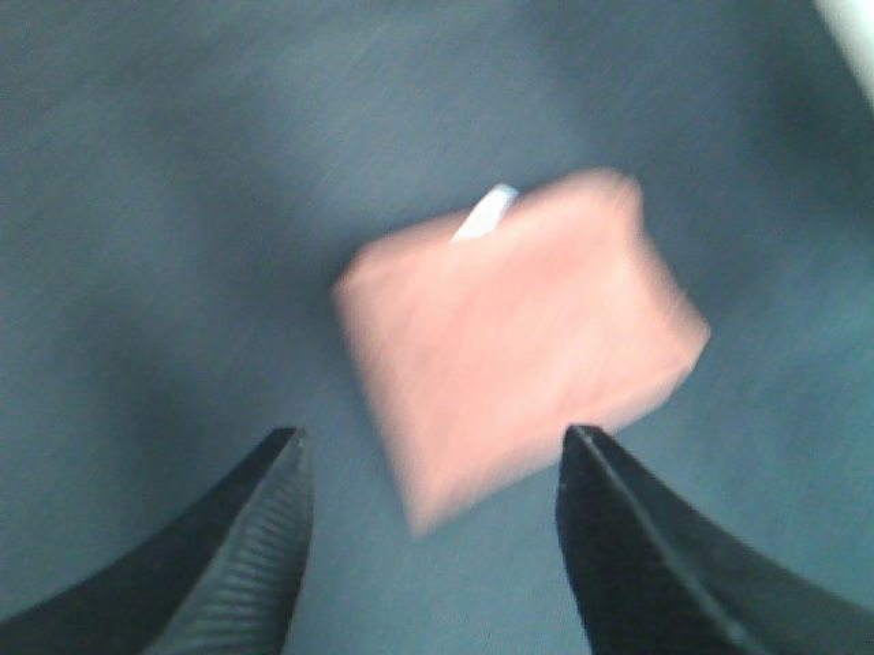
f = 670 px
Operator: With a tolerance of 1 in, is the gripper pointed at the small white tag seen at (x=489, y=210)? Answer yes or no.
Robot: No.
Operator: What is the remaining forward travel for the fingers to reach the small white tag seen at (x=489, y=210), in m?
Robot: Roughly 0.277 m ahead of the tips.
